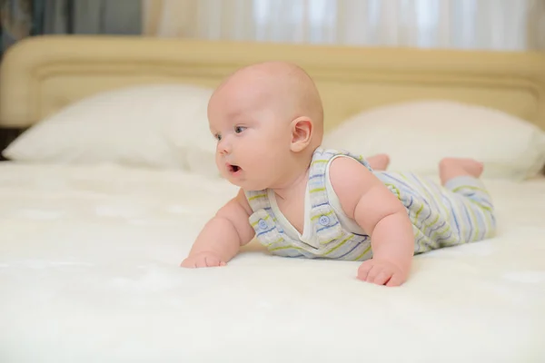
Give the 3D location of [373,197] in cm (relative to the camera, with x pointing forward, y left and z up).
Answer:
(96, -15, -2)

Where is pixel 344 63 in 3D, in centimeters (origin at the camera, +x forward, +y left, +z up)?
(260, -29, 47)

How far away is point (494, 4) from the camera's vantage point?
104 inches

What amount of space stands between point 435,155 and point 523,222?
0.65 meters

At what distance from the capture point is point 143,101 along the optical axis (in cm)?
227

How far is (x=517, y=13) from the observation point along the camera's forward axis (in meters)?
2.63

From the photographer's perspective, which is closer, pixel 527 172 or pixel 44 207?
pixel 44 207

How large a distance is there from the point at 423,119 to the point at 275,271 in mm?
1351

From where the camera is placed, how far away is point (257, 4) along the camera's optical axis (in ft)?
8.98

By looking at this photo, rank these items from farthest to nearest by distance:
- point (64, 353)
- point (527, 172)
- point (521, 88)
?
point (521, 88) → point (527, 172) → point (64, 353)

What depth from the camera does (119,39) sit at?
2678 mm

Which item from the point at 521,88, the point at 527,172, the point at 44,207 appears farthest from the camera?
the point at 521,88

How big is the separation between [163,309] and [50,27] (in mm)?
2412

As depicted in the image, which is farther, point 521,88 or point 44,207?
point 521,88

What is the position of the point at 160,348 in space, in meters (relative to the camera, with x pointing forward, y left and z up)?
(0.66, 0.11, -0.17)

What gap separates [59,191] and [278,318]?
1.06m

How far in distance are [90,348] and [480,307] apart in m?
0.44

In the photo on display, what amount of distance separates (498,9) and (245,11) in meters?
1.03

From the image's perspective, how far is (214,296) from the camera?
0.78 meters

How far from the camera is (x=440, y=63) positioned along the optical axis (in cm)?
256

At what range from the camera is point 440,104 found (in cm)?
220

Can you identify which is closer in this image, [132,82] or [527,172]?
[527,172]

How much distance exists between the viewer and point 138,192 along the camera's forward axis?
1.64m
